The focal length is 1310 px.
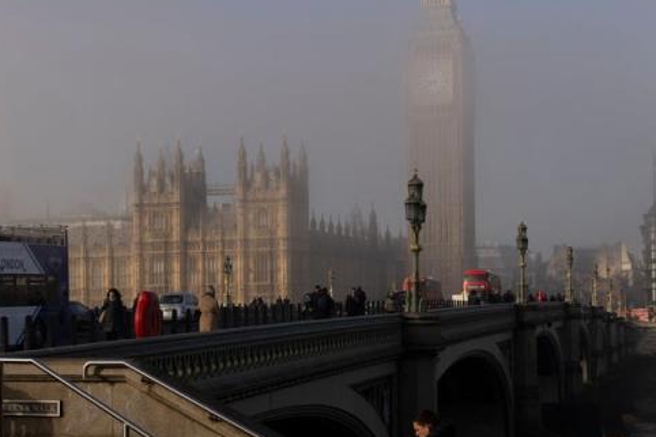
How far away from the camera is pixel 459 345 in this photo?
40143 mm

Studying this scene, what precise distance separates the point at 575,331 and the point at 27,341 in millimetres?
54930

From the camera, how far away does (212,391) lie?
54.6 feet

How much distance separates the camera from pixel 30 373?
38.4 feet

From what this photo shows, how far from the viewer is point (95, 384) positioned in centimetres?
1155

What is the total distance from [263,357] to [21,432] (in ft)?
25.9

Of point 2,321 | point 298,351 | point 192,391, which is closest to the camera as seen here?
point 192,391

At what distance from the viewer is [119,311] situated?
25.6m

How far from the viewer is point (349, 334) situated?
2566cm

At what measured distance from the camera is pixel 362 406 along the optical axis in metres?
26.9

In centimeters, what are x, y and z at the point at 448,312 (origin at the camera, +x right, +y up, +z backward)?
(361, -283, -3965)

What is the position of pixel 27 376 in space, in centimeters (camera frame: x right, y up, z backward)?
(-274, -144, -1175)

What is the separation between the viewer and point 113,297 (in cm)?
2553

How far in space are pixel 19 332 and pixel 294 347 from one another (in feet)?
45.9

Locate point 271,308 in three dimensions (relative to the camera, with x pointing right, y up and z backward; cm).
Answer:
(-259, -412, -5978)

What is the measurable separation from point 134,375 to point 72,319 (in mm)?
18905

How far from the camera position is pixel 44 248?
3613 centimetres

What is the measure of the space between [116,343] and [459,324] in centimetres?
2487

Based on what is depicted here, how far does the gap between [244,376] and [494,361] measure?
3065 cm

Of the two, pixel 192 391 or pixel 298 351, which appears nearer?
pixel 192 391

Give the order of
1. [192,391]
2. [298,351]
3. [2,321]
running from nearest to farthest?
1. [192,391]
2. [298,351]
3. [2,321]
